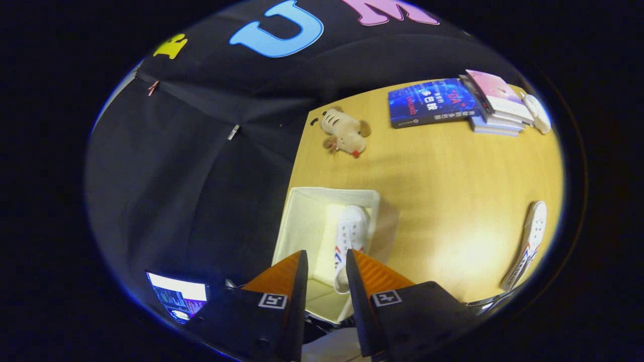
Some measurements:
Camera-wise, the spot at pixel (x=409, y=243) or the spot at pixel (x=219, y=205), which is closer?
Answer:
The spot at pixel (x=409, y=243)
Between the spot at pixel (x=409, y=243) and the spot at pixel (x=221, y=229), how far is it, in cm?
Answer:
Approximately 84.4 cm
Range to the spot at pixel (x=221, y=229), in cm?
Answer:
Approximately 71.3 cm
Find which of the spot at pixel (x=217, y=186) and the spot at pixel (x=393, y=200) lies farther from the camera.
Answer:
The spot at pixel (x=217, y=186)
